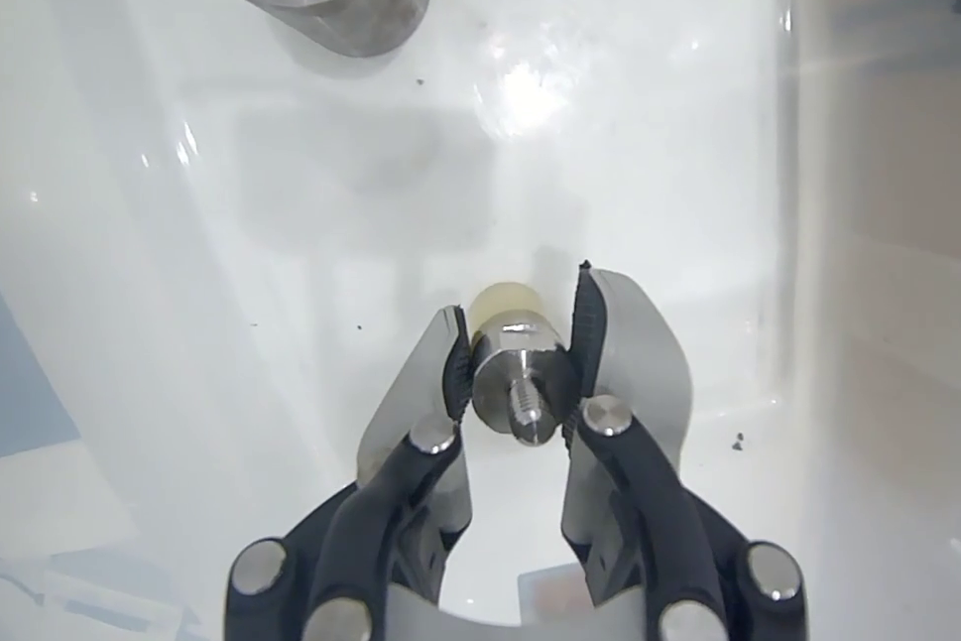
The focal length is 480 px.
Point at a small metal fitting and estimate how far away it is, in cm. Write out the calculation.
Location: (525, 381)
Edges: (473, 378), (573, 378)
Span in pixels = 573 - 473 = 100 px
Actual span ≈ 2.3 cm
Distance = focal length * actual span / span in pixels = 480 * 2.3 / 100 = 11.0 cm
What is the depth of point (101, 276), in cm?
13.4
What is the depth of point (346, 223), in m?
0.136
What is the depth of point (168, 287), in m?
0.137
